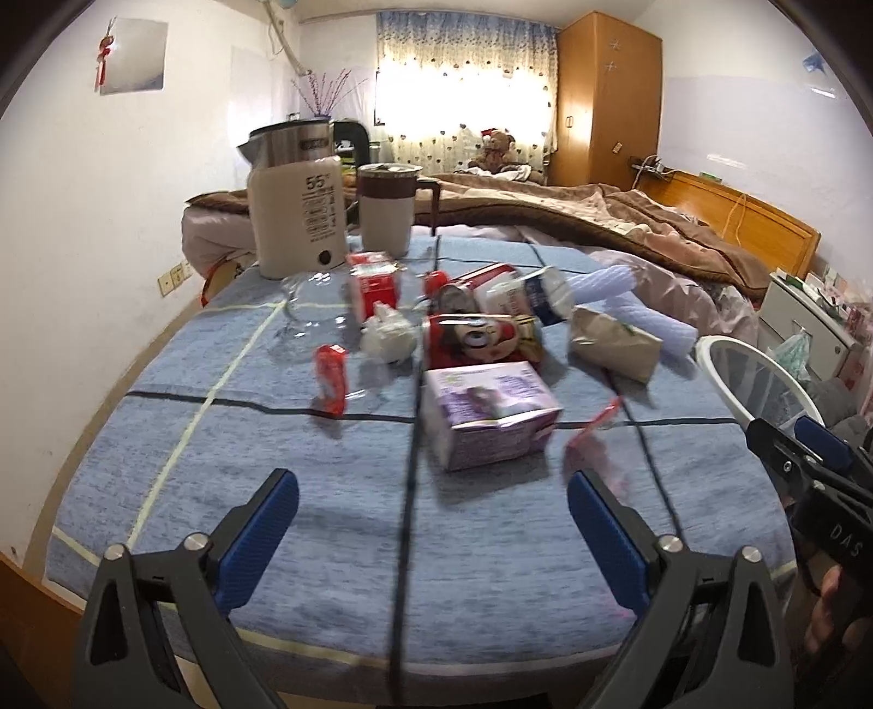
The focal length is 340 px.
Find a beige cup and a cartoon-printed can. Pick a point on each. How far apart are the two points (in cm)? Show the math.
Beige cup: pixel (386, 185), depth ≈ 40.4 cm
Cartoon-printed can: pixel (456, 341), depth ≈ 22.5 cm
Offset across the image ≈ 24.9 cm
Depth offset = 40.4 - 22.5 = 17.9 cm
Straight-line distance = √(offset across the image² + depth offset²) = √(24.9² + 17.9²) = 30.7 cm
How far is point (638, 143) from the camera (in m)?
1.569
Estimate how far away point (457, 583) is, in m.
0.135
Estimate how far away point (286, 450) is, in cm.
19.5
